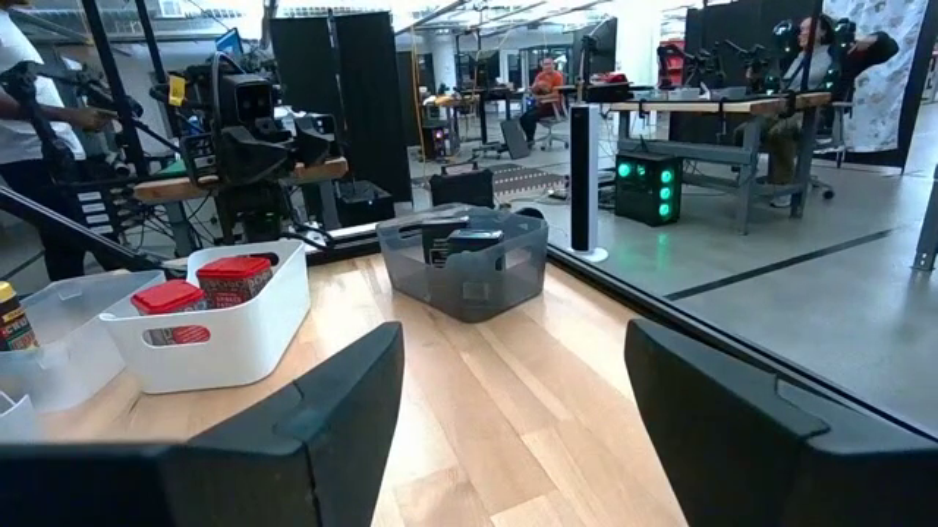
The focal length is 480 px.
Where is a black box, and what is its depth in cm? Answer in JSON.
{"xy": [650, 173], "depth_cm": 357.4}
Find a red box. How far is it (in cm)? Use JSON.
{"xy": [236, 275], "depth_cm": 47.7}
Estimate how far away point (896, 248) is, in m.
2.85
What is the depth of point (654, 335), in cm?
9.4
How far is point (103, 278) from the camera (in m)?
0.58
